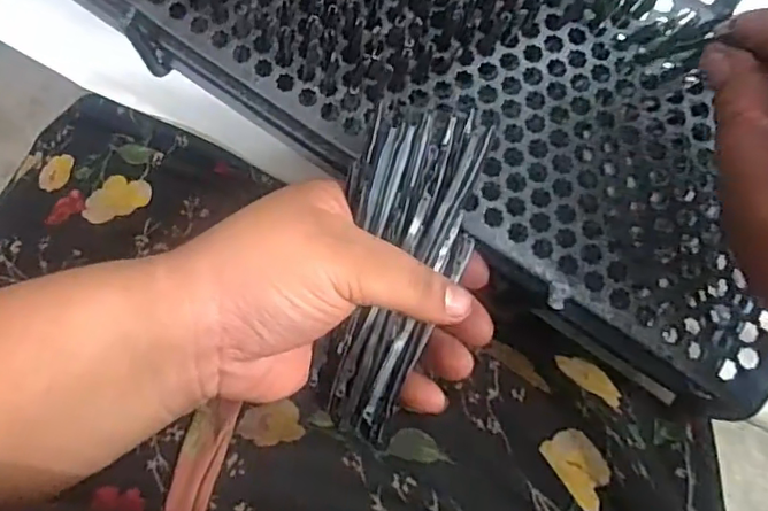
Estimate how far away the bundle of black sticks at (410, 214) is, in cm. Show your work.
Edge pixels: (427, 110), (371, 443)
True size ≈ 14.2 cm
Size in pixels = sqrt((427 - 371)^2 + (443 - 110)^2) = 338 px
Focal length ≈ 660 px
Distance = focal length * true size / size in pixels = 660 * 14.2 / 338 = 27.7 cm
